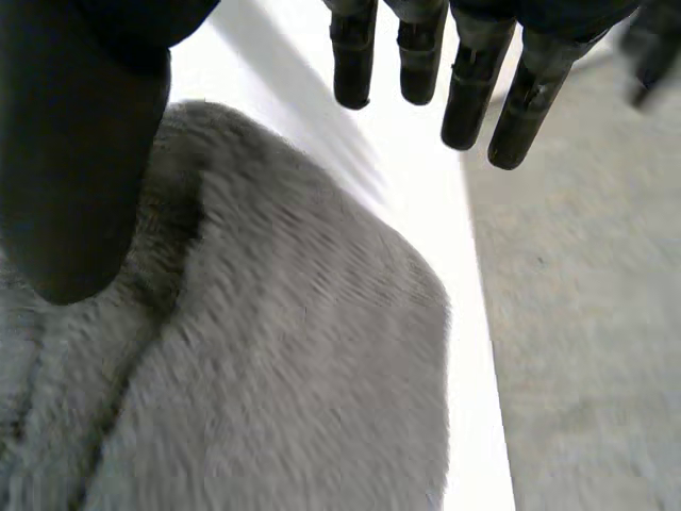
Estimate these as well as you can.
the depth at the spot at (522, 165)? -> 770 mm
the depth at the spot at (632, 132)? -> 683 mm
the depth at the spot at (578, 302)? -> 631 mm
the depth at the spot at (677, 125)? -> 648 mm
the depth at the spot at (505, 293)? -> 697 mm
